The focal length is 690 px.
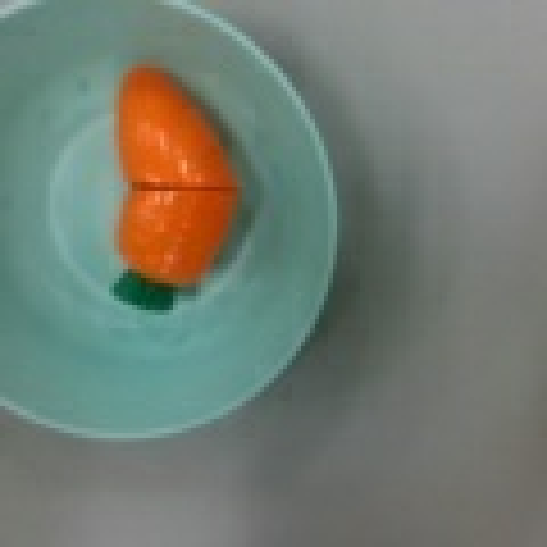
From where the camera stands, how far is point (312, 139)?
198mm

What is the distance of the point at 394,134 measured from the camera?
0.24 metres

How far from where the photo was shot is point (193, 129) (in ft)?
0.72

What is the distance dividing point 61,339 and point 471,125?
0.16m

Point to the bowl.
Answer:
(161, 216)

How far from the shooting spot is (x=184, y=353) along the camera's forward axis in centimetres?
24.8

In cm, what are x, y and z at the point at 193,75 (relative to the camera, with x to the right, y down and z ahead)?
(-3.2, -7.1, 22.8)

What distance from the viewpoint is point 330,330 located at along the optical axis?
25.8 centimetres

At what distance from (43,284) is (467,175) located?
15.4cm

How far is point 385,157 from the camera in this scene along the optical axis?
9.65 inches

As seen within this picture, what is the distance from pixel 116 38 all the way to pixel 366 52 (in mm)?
83

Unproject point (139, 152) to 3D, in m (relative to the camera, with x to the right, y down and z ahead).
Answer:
(-0.048, -0.044, 0.217)

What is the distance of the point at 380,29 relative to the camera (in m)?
0.24

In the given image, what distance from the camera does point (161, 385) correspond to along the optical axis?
0.773ft

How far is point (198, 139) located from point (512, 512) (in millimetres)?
179

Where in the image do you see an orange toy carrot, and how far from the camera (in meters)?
[170,189], 0.218 meters
